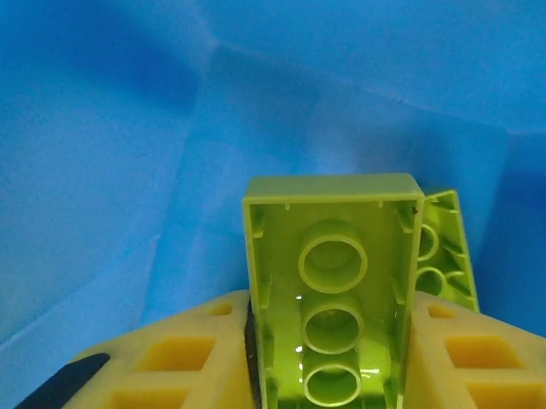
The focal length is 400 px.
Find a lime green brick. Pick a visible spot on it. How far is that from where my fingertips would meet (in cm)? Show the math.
Where the fingertips would meet: at (329, 315), depth ~ 9.3 cm
Lime green brick: at (333, 241), depth ~ 7.6 cm
Ahead = object depth - fingertip depth = 7.6 - 9.3 = -1.7 cm
Right of the fingertips ~ 0.1 cm
Down from the fingertips ~ -2.1 cm
Straight-line distance = sqrt(ahead**2 + right**2 + down**2) = sqrt((-1.7)**2 + 0.1**2 + (-2.1)**2) = 2.7 cm
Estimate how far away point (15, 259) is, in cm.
6.7
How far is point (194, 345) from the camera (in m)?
0.071
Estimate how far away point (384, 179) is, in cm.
7.5
